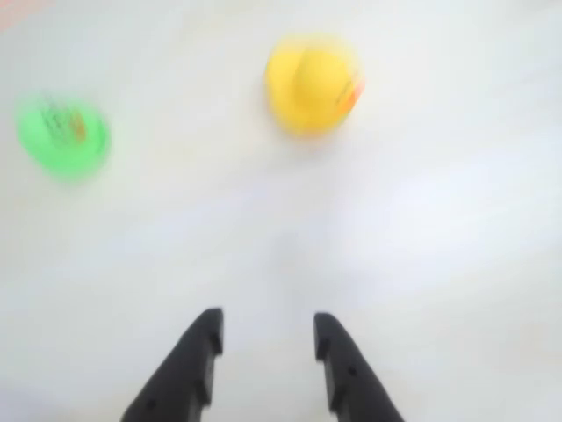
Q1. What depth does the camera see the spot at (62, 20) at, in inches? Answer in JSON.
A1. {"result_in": 12.7}

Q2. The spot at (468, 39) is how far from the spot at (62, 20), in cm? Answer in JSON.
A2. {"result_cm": 39.0}

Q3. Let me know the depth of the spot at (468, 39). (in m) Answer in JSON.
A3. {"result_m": 0.239}

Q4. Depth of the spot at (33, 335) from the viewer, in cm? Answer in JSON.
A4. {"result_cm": 23.4}

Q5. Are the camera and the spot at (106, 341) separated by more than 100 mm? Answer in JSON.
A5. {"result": true}

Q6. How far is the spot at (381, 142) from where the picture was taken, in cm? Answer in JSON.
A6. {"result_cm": 22.9}

